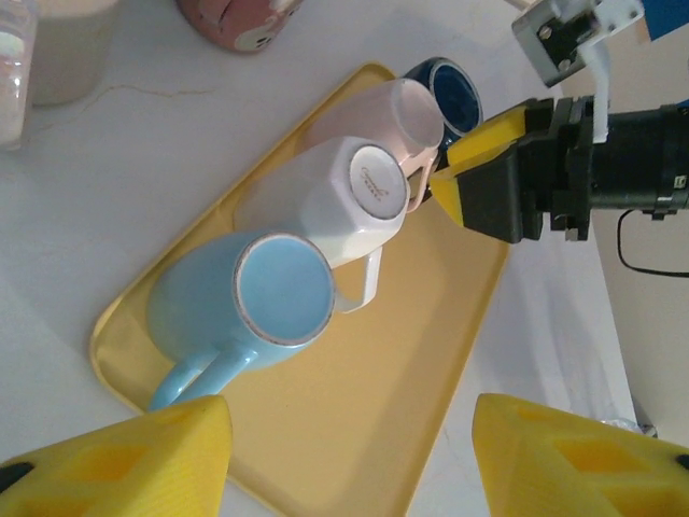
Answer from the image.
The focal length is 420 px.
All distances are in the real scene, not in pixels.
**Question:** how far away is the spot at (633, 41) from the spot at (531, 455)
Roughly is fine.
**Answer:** 34 inches

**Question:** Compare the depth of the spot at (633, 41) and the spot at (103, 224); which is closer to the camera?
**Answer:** the spot at (103, 224)

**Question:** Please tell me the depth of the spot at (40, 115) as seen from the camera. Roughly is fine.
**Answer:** 10 inches

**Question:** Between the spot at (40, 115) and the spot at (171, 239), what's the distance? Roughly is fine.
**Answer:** 4 inches

